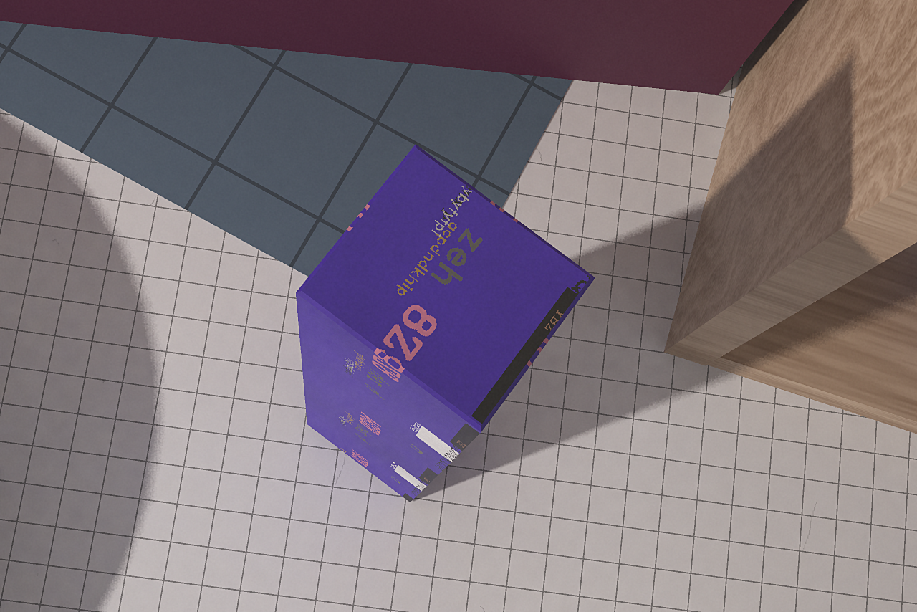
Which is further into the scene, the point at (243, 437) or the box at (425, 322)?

The point at (243, 437) is farther.

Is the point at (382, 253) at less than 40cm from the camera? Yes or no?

yes

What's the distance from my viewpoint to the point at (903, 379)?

43.7cm from the camera.

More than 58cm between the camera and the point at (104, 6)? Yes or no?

no

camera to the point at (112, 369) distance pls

Depth: 42.6cm.

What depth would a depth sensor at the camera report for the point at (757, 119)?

The camera is 41.9cm from the point at (757, 119).

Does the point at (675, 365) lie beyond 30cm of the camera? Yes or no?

yes

